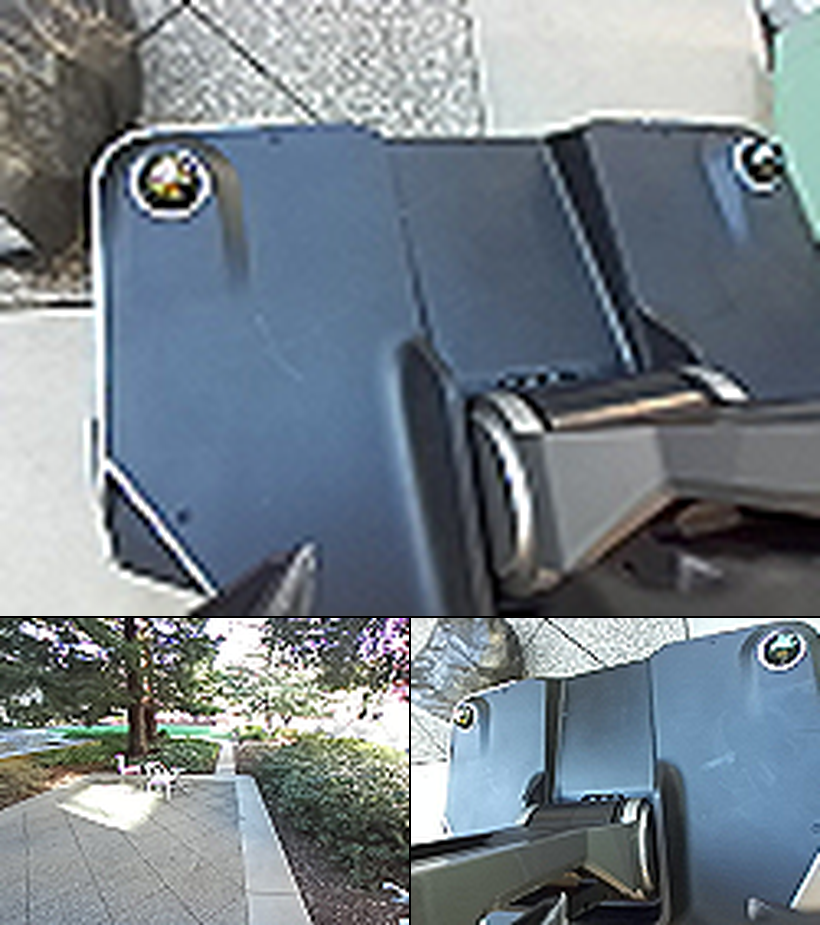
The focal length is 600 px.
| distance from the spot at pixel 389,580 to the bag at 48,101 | 52 centimetres |
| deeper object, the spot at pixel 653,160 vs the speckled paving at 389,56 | the speckled paving at 389,56 |
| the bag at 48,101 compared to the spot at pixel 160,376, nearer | the spot at pixel 160,376 |
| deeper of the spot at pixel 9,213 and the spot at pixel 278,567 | the spot at pixel 9,213 |
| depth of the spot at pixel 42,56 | 55 centimetres |
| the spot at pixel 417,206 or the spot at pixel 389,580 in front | the spot at pixel 389,580 |
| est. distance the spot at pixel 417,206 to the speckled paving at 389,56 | 41 centimetres |
